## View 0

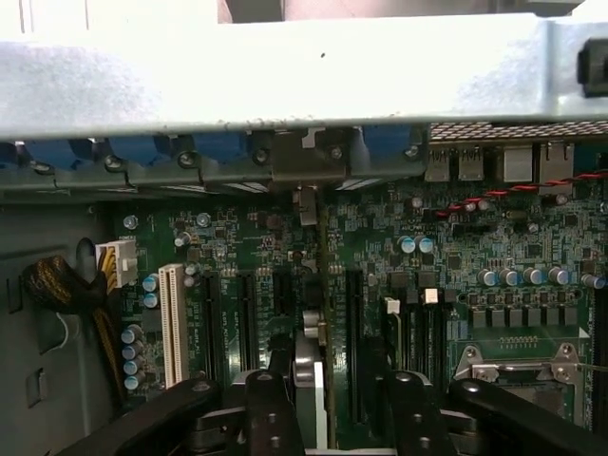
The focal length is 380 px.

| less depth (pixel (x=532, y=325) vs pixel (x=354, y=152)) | pixel (x=354, y=152) |
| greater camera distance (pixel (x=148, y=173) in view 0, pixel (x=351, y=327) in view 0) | pixel (x=351, y=327) in view 0 |
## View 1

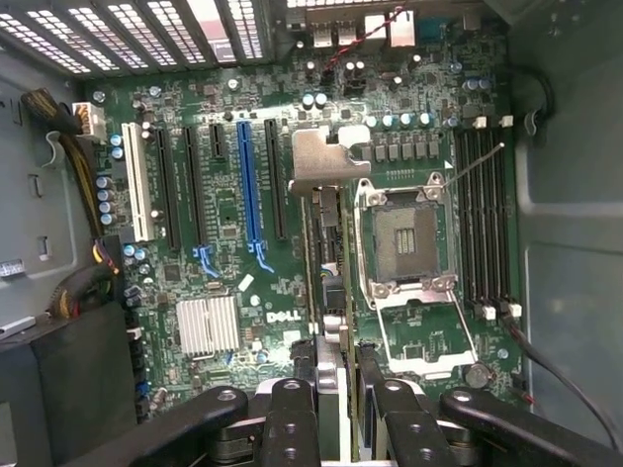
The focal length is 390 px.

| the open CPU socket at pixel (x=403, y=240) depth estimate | 303 millimeters |
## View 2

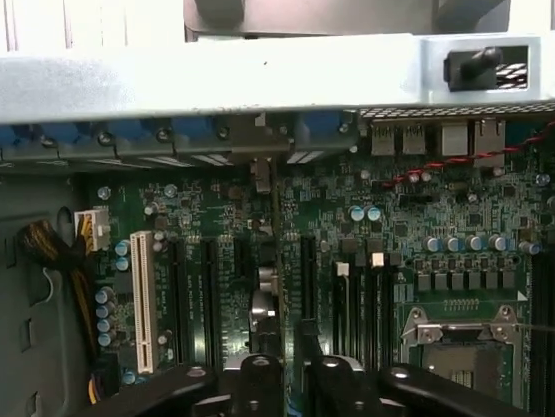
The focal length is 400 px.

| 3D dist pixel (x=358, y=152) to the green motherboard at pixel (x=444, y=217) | 67 millimeters |
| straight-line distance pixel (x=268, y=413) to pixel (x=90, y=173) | 204 millimeters |
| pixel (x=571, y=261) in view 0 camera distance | 212 millimeters |
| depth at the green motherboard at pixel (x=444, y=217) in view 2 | 246 millimeters |
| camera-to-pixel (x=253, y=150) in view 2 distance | 134 millimeters |
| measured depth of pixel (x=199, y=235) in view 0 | 212 millimeters |
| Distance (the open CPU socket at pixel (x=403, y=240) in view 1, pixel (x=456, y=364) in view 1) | 97 millimeters |
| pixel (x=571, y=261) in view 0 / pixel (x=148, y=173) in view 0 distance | 227 millimeters |
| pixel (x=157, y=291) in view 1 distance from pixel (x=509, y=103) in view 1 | 309 millimeters |
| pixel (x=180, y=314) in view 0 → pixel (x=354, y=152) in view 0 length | 149 millimeters |
